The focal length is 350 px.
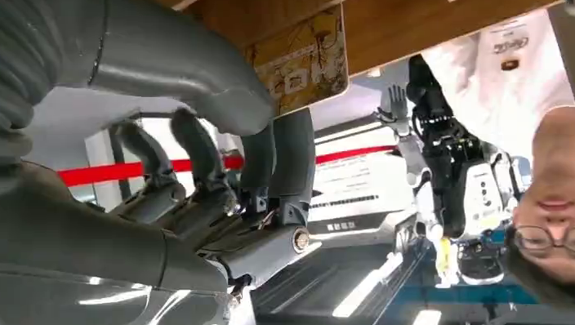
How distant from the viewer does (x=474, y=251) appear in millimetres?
1938

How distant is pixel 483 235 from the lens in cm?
194.9

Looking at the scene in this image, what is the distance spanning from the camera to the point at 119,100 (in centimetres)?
293.5

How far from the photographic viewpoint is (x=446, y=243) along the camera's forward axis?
1935mm

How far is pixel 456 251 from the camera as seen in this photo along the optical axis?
6.380ft

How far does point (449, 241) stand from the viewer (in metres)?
1.931
